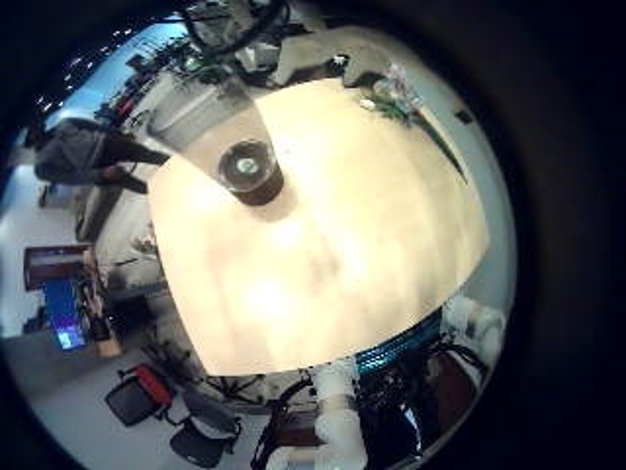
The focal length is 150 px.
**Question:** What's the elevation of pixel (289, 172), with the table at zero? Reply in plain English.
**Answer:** Measured up from the table, pixel (289, 172) is at 0.0 cm.

